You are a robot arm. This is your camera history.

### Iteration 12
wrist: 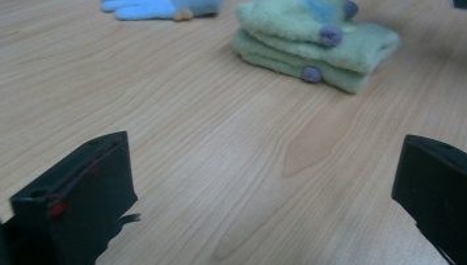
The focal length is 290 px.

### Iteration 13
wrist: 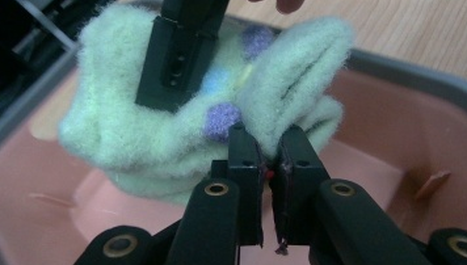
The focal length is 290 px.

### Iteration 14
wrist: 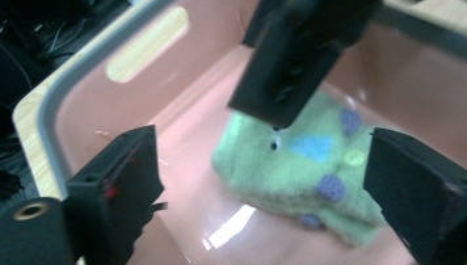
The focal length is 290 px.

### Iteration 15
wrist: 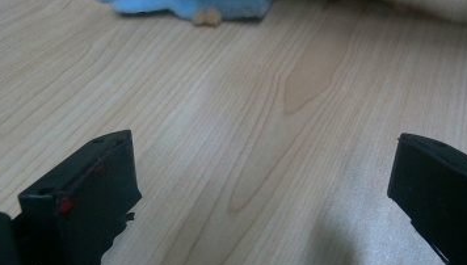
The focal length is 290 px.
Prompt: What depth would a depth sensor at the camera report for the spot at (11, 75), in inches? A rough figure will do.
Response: approx. 7 in

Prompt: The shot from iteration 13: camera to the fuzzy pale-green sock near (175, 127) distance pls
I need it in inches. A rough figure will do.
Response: approx. 5 in

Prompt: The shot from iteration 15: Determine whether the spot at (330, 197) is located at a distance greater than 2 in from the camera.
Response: yes

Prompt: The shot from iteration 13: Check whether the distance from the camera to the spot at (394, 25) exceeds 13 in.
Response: no

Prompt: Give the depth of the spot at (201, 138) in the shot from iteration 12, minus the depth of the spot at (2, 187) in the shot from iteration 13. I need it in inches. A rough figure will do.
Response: -1 in

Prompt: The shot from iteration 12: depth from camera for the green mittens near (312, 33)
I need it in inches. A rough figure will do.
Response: approx. 8 in

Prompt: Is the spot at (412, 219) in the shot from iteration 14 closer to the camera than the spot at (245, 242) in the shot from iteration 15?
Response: yes

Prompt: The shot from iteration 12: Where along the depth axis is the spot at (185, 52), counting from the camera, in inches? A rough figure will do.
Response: approx. 10 in

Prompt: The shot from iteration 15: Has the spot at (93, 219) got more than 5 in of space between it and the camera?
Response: no

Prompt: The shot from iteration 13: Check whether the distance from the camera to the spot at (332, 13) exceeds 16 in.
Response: no

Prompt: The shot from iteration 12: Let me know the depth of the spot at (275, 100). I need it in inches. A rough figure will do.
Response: approx. 8 in

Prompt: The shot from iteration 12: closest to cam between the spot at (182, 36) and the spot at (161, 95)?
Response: the spot at (161, 95)

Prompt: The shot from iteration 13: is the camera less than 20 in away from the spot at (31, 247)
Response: yes

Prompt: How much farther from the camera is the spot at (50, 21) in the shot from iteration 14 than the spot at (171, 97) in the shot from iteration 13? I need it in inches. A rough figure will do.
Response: 54 in

